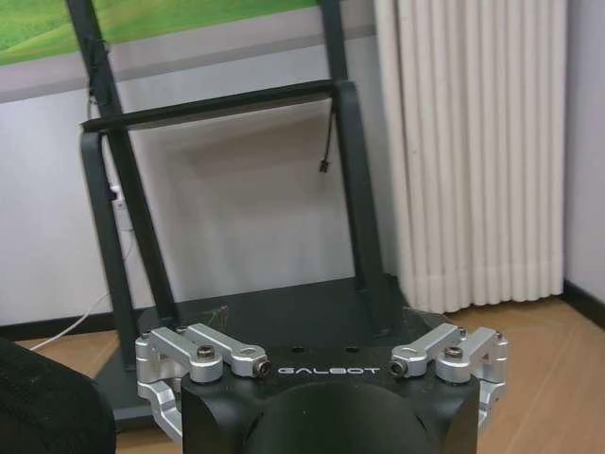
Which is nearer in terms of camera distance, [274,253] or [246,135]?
[246,135]

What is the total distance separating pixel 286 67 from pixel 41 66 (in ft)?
2.051

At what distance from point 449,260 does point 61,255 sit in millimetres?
1076

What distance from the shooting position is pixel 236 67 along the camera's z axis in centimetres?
91.9

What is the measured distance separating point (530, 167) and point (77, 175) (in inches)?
44.79

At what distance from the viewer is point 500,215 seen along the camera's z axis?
33.40 inches

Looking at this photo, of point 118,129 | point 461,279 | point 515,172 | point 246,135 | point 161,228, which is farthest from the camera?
point 161,228

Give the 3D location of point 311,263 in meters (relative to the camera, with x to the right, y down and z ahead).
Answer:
(0.039, 0.096, 1.065)

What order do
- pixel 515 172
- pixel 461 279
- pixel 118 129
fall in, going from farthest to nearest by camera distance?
1. pixel 461 279
2. pixel 515 172
3. pixel 118 129

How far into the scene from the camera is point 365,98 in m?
0.919

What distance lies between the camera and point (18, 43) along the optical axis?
919 millimetres

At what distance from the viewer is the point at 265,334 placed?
834 millimetres

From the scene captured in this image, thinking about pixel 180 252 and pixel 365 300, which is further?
pixel 180 252

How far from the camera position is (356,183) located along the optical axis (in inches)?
28.46

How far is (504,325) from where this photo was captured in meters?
0.863

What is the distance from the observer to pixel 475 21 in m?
0.742

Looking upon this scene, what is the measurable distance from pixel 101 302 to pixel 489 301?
3.583ft

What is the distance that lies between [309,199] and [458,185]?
0.377 meters

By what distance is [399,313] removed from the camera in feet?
2.673

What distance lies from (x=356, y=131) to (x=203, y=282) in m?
0.642

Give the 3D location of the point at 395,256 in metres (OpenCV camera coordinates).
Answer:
(0.264, 0.073, 1.003)

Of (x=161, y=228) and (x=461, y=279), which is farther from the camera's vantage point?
(x=161, y=228)

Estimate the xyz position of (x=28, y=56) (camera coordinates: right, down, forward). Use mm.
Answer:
(-678, -438, 926)
